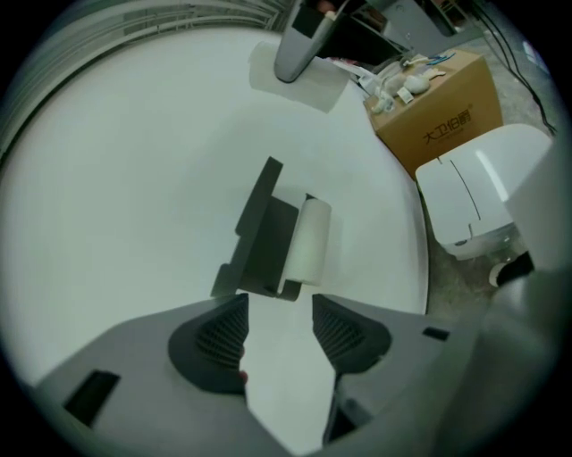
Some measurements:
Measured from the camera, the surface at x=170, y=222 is 16.2 cm away.
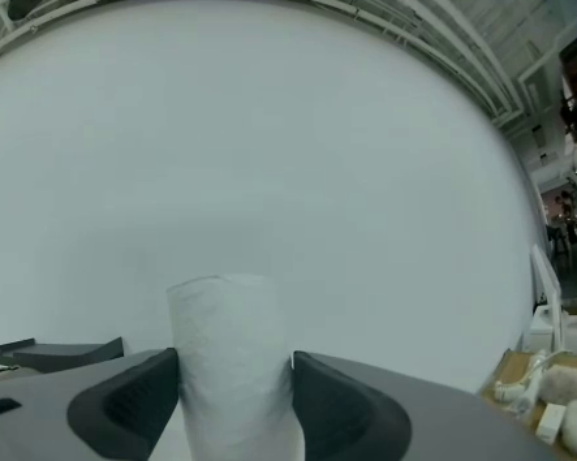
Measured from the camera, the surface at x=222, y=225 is 27.1 cm away.
